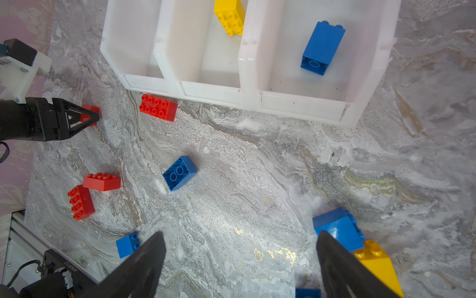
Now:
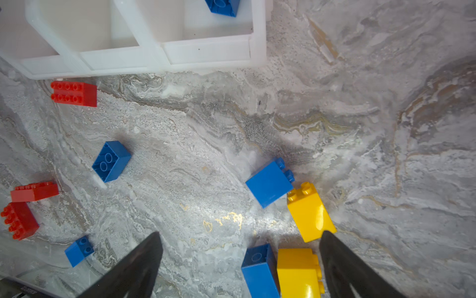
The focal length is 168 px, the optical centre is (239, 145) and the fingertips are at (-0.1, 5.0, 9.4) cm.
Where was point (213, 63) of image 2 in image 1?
[301, 115]
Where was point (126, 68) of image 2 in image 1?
[217, 101]
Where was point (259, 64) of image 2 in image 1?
[347, 126]
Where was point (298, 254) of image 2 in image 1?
out of view
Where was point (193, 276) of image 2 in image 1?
out of view
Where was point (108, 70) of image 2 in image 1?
[200, 98]
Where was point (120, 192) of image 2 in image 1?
[178, 201]
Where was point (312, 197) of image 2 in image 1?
[384, 261]
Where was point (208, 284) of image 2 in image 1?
out of view
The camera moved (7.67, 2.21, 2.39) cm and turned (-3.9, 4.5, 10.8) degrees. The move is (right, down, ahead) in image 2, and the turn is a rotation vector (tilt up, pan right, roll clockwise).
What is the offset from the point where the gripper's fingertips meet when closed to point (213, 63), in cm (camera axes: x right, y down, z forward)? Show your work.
Match in image 1: (301, 115)
Lens distortion: small
Corrected for the turn = (301, 115) rotated by (3.9, -4.5, -10.8) degrees = (280, 94)
Shift in x = 280 − 213 = 67 px
Pixels from centre = 280 − 239 = 41 px
Depth = (focal length × move right − pixels from centre × move ahead) / shift = (168 × 7.67 − 41 × 2.39) / 67 = (1288.56 − 97.99) / 67 = 1190.57 / 67 = 17.8 cm
Right of the camera ≈ -2.8 cm
Down from the camera ≈ -8.2 cm
From the fingertips = (right, down, depth) − fingertips = (-2.8, -8.2, 17.8) − (-0.1, 5.0, 9.4) = (-2.7, -13.2, 8.4) cm
Between the fingers? no
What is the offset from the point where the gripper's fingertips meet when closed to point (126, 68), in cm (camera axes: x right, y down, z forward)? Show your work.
Match in image 1: (217, 101)
Lens distortion: small
Corrected for the turn = (217, 101) rotated by (3.9, -4.5, -10.8) degrees = (194, 94)
Shift in x = 194 − 126 = 68 px
Pixels from centre = 194 − 239 = -45 px
Depth = (focal length × move right − pixels from centre × move ahead) / shift = (168 × 7.67 − (-45) × 2.39) / 68 = (1288.56 − (-107.55)) / 68 = 1396.11 / 68 = 20.5 cm
Right of the camera ≈ -13.9 cm
Down from the camera ≈ -8.8 cm
From the fingertips = (right, down, depth) − fingertips = (-13.9, -8.8, 20.5) − (-0.1, 5.0, 9.4) = (-13.8, -13.8, 11.1) cm
Between the fingers? no
